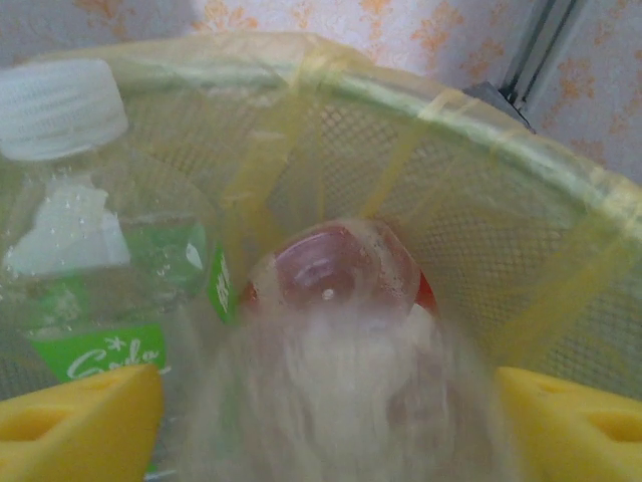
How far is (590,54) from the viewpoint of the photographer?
41.8 centimetres

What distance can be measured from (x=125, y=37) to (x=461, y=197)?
0.294 meters

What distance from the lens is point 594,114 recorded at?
17.33 inches

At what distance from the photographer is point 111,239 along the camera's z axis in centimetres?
10.6

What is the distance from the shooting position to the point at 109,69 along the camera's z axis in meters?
0.109

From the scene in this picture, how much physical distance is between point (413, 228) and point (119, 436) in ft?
0.341

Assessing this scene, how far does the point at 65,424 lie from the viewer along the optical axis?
0.211 ft

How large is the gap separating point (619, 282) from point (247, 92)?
109 mm

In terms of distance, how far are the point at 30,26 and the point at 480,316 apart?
33.0 centimetres

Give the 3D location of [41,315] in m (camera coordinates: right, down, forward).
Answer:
(-0.079, 0.022, 0.108)

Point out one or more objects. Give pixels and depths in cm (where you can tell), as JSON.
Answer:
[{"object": "green-labelled bottle", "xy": [91, 252], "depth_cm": 10.4}, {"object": "red label", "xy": [426, 293]}]

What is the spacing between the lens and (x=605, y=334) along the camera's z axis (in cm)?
9.7

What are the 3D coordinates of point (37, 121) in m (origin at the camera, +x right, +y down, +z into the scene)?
(-0.069, -0.028, 0.093)

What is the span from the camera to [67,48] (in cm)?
28.2

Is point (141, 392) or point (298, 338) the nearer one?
point (141, 392)

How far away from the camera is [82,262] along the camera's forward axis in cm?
10.4

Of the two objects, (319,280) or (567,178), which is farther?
(319,280)

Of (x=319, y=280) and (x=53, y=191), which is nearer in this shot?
(x=53, y=191)
